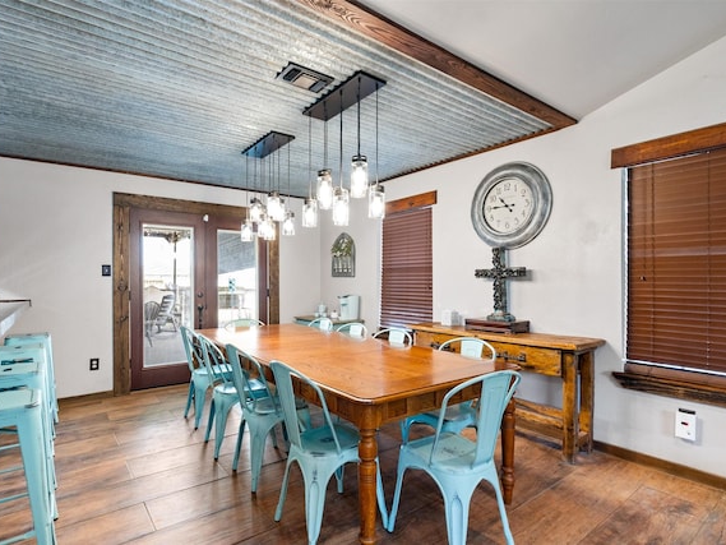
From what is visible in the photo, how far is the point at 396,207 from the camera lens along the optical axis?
4699 millimetres

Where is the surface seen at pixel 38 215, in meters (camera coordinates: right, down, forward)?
(-3.27, -0.58, 3.84)

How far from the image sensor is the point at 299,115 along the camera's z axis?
295cm

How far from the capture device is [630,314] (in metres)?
2.90

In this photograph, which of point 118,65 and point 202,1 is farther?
point 118,65

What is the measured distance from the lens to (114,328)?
4238 millimetres

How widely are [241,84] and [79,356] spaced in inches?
134

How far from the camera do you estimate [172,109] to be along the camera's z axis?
278 cm

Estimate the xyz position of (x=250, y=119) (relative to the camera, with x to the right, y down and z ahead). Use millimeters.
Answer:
(-872, -1186, 2999)

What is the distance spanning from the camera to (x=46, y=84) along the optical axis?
7.87 ft

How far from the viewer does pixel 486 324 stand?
339cm

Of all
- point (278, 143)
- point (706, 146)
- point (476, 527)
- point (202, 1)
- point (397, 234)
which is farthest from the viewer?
point (397, 234)

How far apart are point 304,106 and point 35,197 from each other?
308 cm

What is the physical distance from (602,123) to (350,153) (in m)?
2.14

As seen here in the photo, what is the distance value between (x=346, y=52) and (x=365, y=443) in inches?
79.3

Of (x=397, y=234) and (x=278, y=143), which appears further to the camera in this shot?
(x=397, y=234)

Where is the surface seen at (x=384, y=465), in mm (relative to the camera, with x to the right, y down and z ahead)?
(148, 1338, 2717)

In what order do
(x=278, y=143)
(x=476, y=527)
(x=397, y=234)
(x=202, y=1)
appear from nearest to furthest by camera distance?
1. (x=202, y=1)
2. (x=476, y=527)
3. (x=278, y=143)
4. (x=397, y=234)

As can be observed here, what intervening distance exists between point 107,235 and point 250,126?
7.54 ft

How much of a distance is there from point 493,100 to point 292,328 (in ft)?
8.72

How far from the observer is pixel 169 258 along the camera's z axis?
4.66m

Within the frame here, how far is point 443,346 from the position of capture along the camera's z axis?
308 cm

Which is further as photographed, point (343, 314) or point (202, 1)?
point (343, 314)
